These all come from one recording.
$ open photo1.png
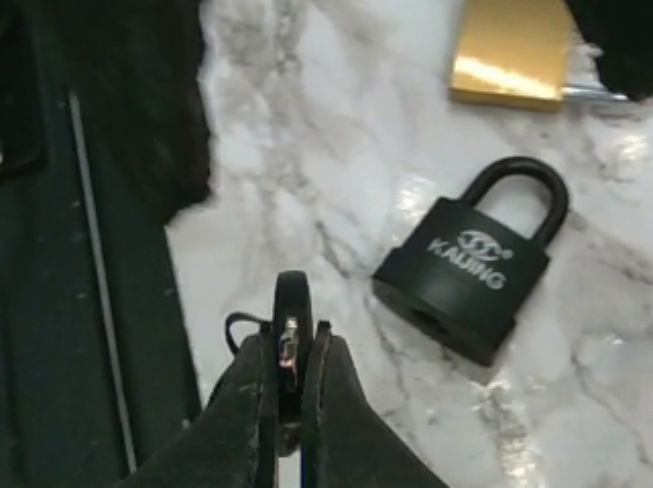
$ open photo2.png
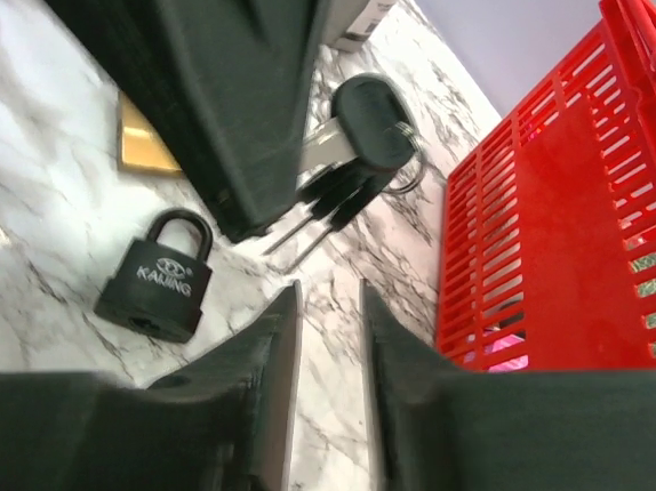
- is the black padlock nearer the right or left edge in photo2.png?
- left
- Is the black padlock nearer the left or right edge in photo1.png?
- right
